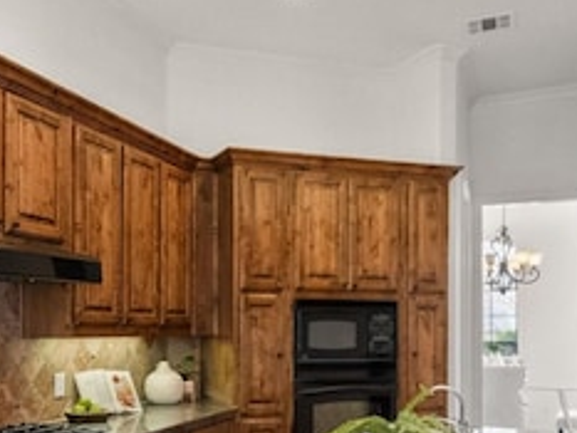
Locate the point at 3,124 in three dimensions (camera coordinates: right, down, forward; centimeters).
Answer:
(-118, -38, 280)

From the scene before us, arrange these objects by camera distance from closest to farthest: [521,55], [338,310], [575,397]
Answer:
1. [338,310]
2. [521,55]
3. [575,397]

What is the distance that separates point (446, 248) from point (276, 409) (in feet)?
5.29

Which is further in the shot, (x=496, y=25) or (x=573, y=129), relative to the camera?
(x=573, y=129)

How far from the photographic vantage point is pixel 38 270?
2.68m

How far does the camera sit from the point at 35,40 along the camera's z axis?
3.61 metres

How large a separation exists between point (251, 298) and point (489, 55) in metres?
2.58

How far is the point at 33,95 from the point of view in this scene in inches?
119

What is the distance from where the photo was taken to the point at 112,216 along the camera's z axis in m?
3.58

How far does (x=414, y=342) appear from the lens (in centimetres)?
468

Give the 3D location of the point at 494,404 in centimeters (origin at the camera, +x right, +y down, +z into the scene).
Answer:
(236, 226, 842)

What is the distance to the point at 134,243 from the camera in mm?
3773

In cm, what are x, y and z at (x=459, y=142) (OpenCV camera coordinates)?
(122, -51, 561)

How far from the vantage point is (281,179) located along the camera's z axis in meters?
4.55

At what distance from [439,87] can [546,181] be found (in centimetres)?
156

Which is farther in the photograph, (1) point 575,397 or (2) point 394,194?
(1) point 575,397

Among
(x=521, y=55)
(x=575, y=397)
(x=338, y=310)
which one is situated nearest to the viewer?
(x=338, y=310)

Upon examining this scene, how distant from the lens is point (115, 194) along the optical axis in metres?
3.62

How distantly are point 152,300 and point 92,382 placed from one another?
0.58 meters

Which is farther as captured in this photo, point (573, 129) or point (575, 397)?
point (575, 397)

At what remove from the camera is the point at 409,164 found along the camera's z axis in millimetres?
4851

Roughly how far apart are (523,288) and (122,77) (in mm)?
7220

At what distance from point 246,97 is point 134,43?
934 mm
